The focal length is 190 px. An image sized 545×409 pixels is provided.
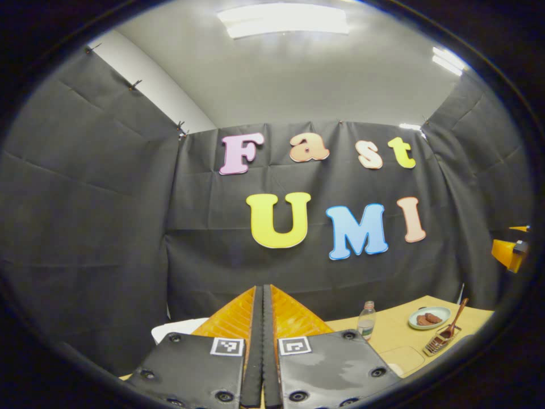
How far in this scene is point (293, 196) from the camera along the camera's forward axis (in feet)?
3.185

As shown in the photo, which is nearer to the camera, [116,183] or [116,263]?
[116,263]

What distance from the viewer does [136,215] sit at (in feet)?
2.577

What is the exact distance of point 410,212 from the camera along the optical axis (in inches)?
34.12

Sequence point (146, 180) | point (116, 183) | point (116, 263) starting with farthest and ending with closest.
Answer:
point (146, 180) → point (116, 183) → point (116, 263)

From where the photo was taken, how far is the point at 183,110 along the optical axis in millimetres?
1963

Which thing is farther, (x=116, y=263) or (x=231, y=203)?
(x=231, y=203)

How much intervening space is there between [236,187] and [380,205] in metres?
0.849

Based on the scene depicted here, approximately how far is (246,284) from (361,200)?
0.803 meters

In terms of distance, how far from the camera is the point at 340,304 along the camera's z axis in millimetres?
744

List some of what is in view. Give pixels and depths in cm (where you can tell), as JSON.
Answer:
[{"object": "spoon", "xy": [458, 312]}, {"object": "small bottle", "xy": [366, 320], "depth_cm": 43.3}, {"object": "rice cooker", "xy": [176, 329]}]

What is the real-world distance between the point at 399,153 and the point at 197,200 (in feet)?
4.701

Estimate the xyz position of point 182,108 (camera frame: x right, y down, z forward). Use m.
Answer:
(-1.209, -1.524, 1.949)

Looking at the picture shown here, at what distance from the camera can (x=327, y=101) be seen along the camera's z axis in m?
2.130

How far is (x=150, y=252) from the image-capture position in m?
0.839

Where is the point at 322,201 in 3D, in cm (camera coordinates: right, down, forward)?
(26.9, -1.6, 95.7)

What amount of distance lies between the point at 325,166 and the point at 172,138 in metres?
1.126

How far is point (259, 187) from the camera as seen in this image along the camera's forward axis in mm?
1025
